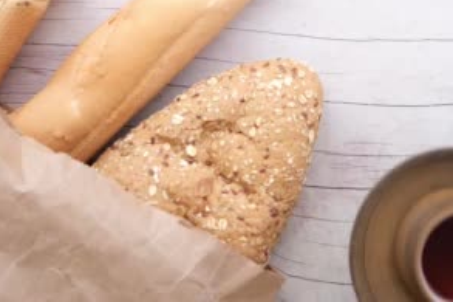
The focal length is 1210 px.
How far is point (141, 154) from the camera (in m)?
0.82
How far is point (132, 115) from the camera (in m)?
0.86
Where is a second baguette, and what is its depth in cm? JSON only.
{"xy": [149, 42], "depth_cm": 84.4}
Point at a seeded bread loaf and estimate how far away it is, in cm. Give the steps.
Pixel: (228, 152)
Edges: (138, 197), (320, 106)
Size in pixels = √((320 - 138)² + (197 - 106)²) = 203 px
Physical size ≈ 13.8 cm
Distance from the camera = focal length · physical size / size in pixels = 1210 · 13.8 / 203 = 82.3 cm
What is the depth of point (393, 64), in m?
0.89
